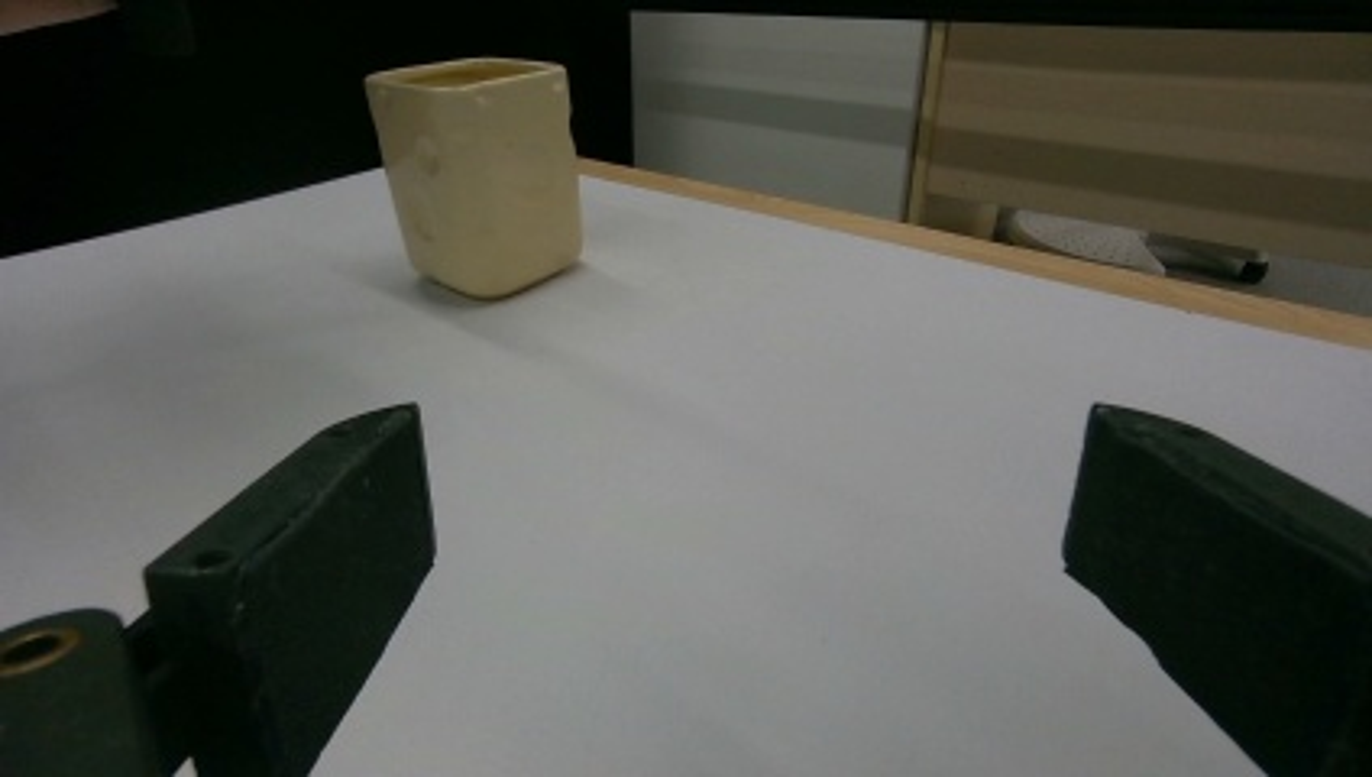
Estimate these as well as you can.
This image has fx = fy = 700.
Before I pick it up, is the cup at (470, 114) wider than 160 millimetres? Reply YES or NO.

NO

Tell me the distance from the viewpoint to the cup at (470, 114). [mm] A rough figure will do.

327 millimetres

